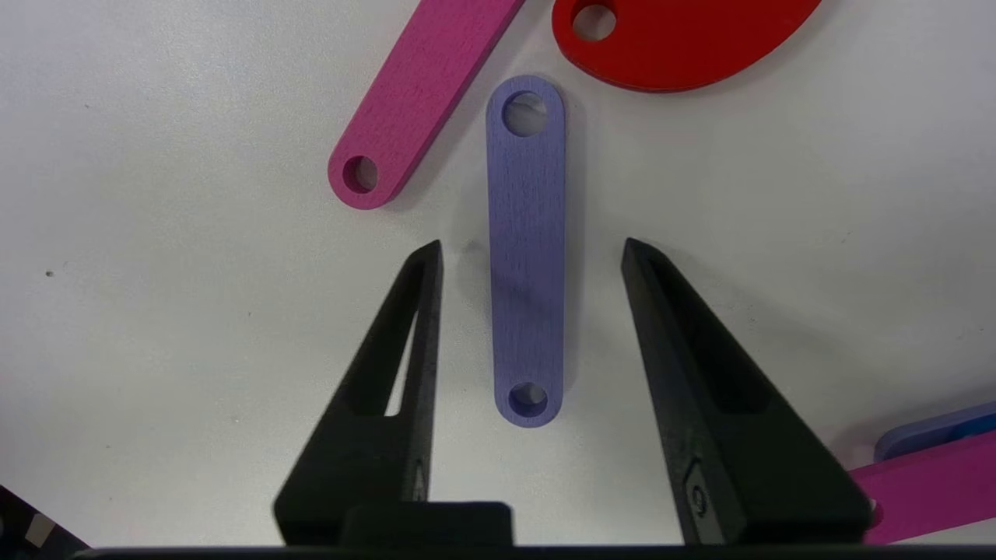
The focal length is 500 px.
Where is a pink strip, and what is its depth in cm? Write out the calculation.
Position in the image: (454, 28)
Edge pixels: (382, 68), (451, 112)
Size in the image = √((451 - 382)² + (112 - 68)²) = 82 px
Actual size ≈ 1.9 cm
Depth = focal length · actual size / size in the image = 500 · 1.9 / 82 = 11.6 cm
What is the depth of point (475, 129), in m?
0.12
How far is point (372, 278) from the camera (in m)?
0.14
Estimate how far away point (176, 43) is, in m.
0.12
